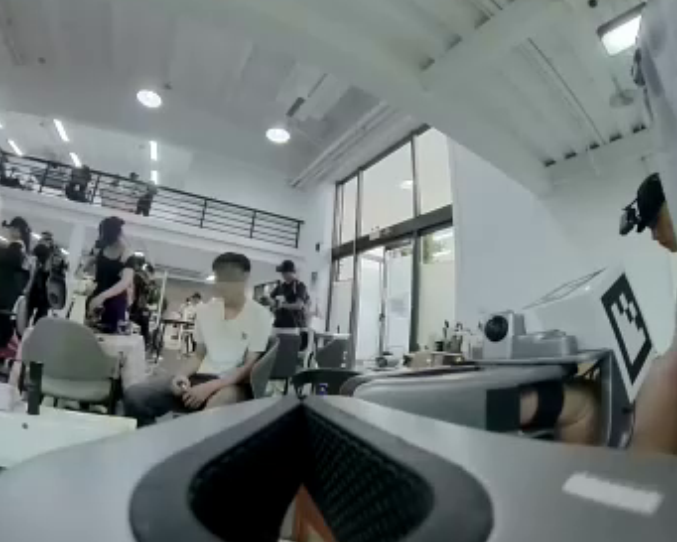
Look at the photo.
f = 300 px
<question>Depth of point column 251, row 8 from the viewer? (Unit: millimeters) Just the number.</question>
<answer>1131</answer>
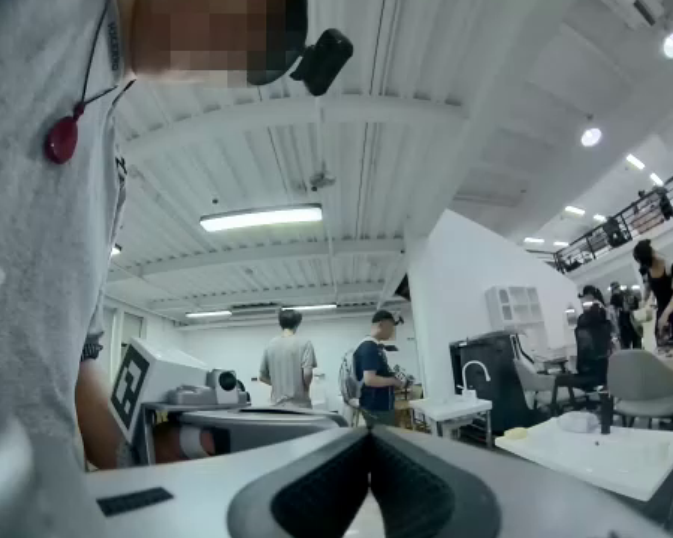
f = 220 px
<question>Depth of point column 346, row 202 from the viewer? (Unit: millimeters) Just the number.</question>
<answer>2438</answer>
